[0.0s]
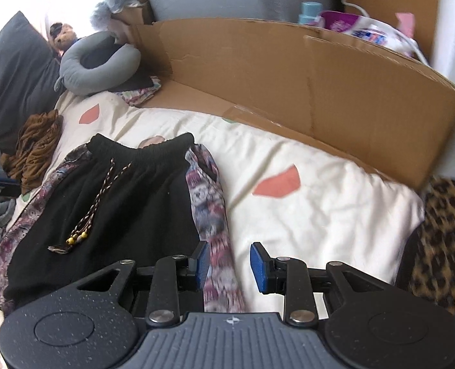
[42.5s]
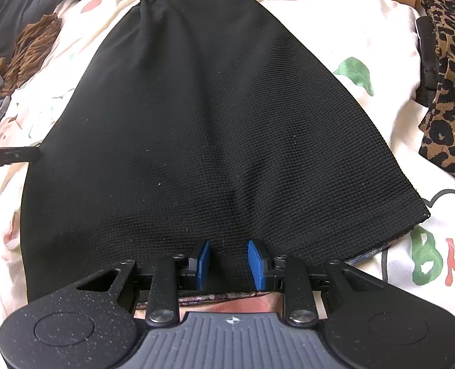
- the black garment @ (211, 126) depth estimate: 199 millimetres
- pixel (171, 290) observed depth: 70 millimetres
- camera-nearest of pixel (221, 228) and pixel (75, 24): Pixel (221, 228)
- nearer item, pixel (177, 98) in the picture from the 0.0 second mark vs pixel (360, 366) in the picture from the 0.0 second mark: Pixel (360, 366) in the picture from the 0.0 second mark
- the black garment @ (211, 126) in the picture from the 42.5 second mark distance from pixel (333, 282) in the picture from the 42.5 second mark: 158 millimetres
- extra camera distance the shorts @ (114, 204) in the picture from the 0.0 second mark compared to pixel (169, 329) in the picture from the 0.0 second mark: 327 millimetres
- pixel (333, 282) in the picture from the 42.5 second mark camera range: 74 millimetres
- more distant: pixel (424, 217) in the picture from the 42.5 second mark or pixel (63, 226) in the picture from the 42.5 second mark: Pixel (63, 226) in the picture from the 42.5 second mark
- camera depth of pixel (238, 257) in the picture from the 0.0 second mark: 317 millimetres
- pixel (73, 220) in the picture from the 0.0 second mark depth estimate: 393 millimetres
